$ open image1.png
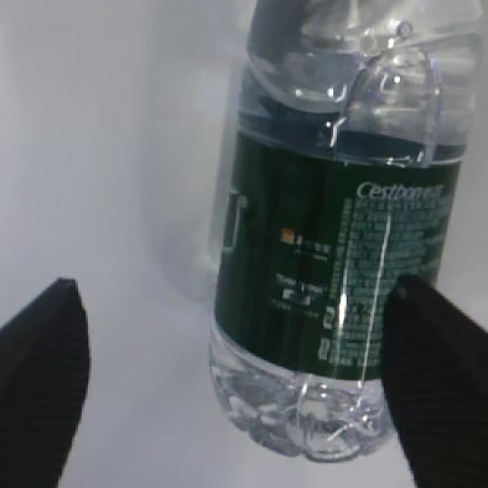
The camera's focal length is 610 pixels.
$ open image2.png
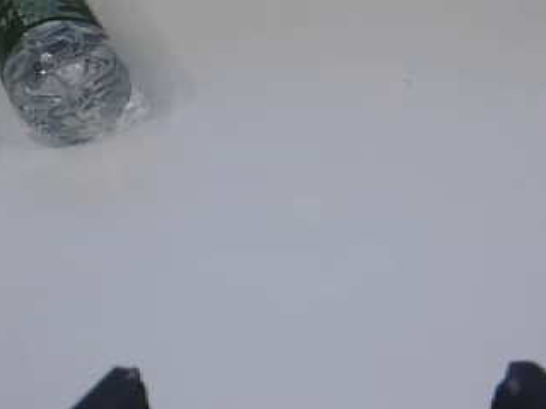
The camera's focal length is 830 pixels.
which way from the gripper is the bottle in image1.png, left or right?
right

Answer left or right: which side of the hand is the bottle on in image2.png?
left

